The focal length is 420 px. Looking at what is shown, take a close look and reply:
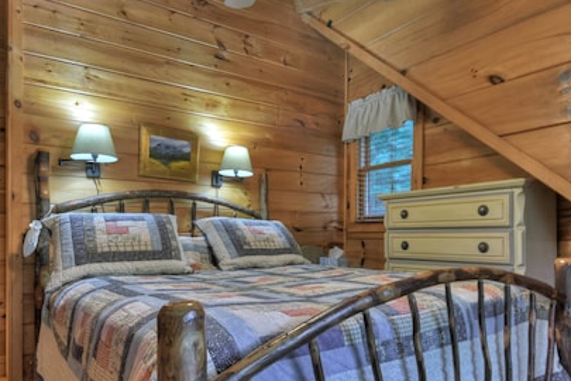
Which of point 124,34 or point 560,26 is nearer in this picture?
point 560,26

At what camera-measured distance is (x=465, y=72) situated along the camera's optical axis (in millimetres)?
2442

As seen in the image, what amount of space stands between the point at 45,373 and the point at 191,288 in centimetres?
75

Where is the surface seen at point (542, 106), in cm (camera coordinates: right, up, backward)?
(124, 40, -216)

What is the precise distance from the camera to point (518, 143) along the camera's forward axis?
225cm

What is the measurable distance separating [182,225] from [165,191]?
0.84 ft

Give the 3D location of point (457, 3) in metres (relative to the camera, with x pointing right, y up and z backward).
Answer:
(0.94, 1.02, -2.48)

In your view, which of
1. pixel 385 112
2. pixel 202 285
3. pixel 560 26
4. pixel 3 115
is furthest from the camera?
pixel 385 112

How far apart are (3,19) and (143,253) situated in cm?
190

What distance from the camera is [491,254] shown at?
2.29 m

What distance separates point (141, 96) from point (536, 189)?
240 cm

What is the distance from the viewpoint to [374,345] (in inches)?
35.0

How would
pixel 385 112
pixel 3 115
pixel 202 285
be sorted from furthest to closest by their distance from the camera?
pixel 385 112 > pixel 3 115 > pixel 202 285

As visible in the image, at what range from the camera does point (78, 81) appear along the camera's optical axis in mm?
2559

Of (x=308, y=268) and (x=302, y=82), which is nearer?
(x=308, y=268)

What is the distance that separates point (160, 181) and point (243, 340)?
218 cm

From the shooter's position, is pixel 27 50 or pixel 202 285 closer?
pixel 202 285

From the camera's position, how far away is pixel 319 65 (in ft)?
12.5

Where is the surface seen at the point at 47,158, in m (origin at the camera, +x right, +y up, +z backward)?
(-1.33, 0.17, -2.30)

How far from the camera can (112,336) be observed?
3.34ft

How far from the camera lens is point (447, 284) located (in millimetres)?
1071

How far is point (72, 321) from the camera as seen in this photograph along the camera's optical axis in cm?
138

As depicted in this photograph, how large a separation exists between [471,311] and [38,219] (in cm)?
216
